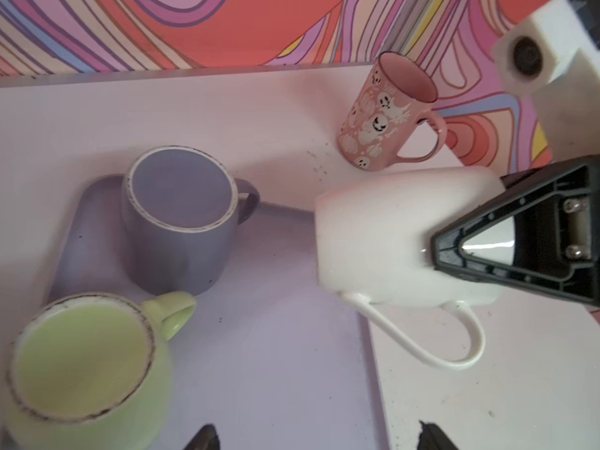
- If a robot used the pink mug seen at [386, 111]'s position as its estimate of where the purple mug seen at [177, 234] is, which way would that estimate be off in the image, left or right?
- right
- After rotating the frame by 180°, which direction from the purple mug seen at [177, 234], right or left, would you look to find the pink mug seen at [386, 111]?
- left
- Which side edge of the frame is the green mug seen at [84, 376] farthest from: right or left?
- right
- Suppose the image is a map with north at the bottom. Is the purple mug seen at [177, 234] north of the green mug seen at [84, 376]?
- no
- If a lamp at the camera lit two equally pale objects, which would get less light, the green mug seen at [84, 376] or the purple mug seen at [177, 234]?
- the purple mug
